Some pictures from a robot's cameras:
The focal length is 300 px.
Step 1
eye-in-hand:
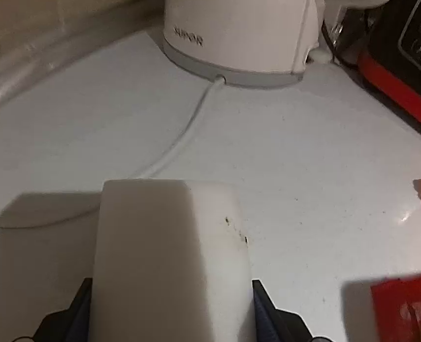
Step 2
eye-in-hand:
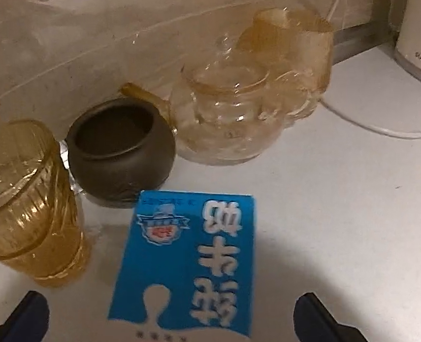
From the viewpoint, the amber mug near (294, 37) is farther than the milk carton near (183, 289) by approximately 100 millimeters.
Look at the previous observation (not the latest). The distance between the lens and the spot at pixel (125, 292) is 96 millimeters.
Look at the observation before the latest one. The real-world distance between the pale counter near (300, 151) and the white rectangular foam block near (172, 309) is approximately 152 millimeters.
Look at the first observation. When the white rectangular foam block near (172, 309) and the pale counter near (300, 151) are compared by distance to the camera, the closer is the white rectangular foam block.
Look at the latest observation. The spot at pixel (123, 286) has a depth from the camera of 128 millimeters.
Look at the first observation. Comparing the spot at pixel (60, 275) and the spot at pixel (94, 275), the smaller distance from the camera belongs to the spot at pixel (94, 275).
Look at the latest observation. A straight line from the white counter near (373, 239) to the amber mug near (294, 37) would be 165 millimeters long.
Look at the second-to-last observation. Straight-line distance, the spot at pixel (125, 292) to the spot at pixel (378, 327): 136 millimeters.
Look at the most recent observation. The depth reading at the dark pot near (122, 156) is 173 millimeters.
